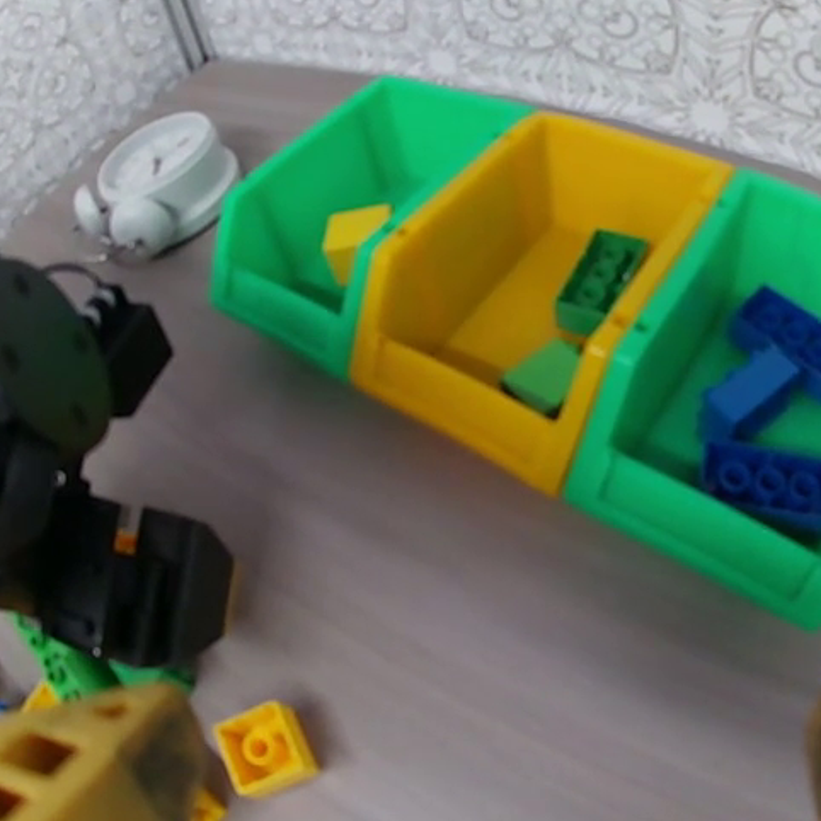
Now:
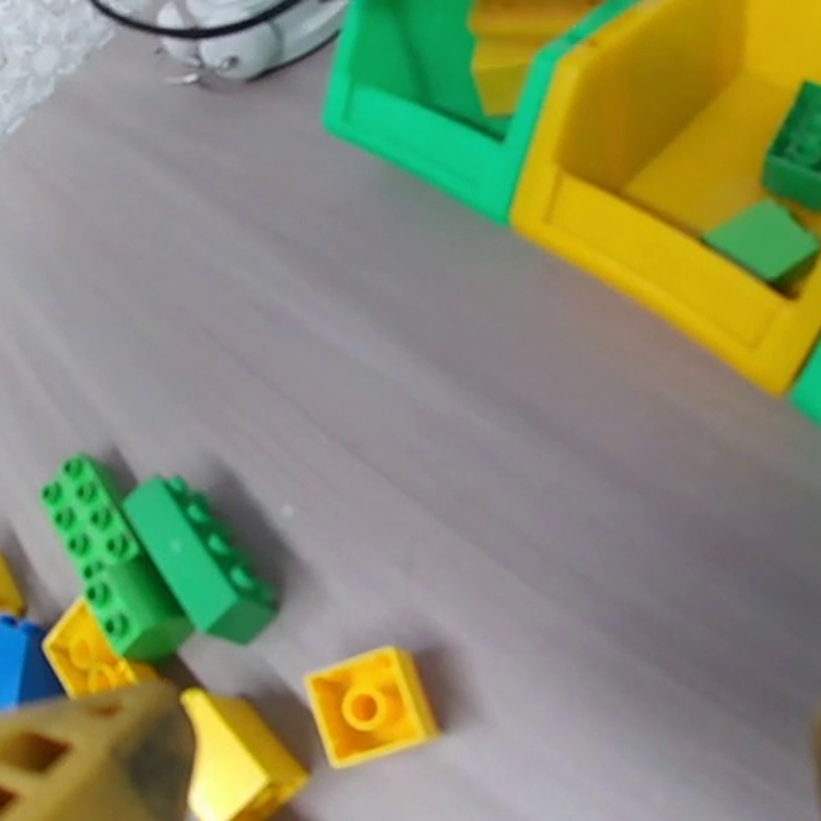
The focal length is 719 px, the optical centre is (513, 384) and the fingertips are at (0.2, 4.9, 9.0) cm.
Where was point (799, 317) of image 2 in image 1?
[558, 435]
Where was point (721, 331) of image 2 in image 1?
[507, 452]
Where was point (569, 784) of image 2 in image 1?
[424, 805]
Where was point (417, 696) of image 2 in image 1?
[297, 739]
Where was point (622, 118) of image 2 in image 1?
[434, 286]
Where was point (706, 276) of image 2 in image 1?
[492, 411]
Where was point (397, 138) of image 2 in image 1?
[264, 312]
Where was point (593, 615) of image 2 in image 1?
[432, 676]
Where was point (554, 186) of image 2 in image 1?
[378, 349]
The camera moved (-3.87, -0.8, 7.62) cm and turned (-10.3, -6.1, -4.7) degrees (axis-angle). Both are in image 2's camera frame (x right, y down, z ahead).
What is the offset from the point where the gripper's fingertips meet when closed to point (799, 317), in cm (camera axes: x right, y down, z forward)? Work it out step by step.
Match in image 1: (558, 435)
Lens distortion: too large to triangulate
Depth ≈ 20.7 cm
Right of the camera ≈ 8.8 cm
Down from the camera ≈ -2.0 cm
Offset = (right, down, depth) − fingertips = (8.8, -2.0, 20.7) − (0.2, 4.9, 9.0) = (8.6, -6.9, 11.7) cm
Between the fingers? no
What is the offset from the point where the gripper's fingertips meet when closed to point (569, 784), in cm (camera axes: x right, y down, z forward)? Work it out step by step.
Match in image 1: (424, 805)
Lens distortion: too large to triangulate
Depth ≈ 19.9 cm
Right of the camera ≈ 1.8 cm
Down from the camera ≈ 12.6 cm
Offset = (right, down, depth) − fingertips = (1.8, 12.6, 19.9) − (0.2, 4.9, 9.0) = (1.6, 7.7, 10.9) cm
Between the fingers? no
